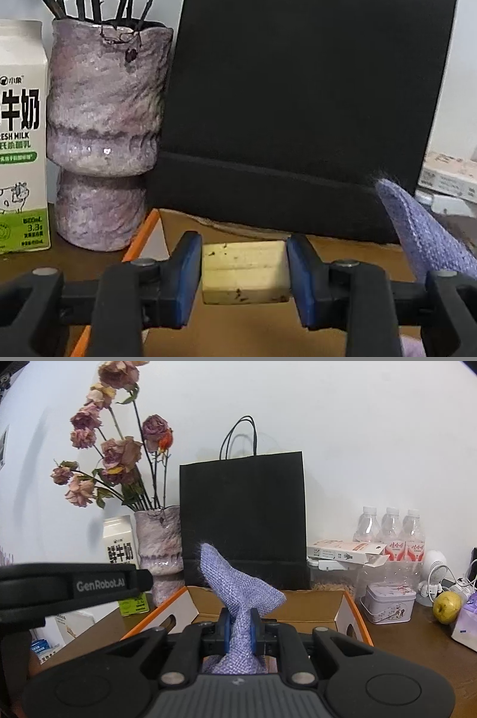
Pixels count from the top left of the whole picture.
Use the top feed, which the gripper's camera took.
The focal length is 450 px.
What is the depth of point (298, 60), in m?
0.395
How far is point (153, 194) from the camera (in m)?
0.428
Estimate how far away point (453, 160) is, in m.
0.472
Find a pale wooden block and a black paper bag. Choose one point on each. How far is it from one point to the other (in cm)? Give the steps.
Pale wooden block: pixel (245, 273), depth ≈ 13.5 cm
Black paper bag: pixel (302, 98), depth ≈ 40.3 cm
Offset in the image plane ≈ 9.0 cm
Depth offset = 40.3 - 13.5 = 26.8 cm
Total distance = sqrt(offset in the image plane^2 + depth offset^2) = sqrt(9.0^2 + 26.8^2) = 28.3 cm
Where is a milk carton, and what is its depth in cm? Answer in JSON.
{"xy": [10, 141], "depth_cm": 37.8}
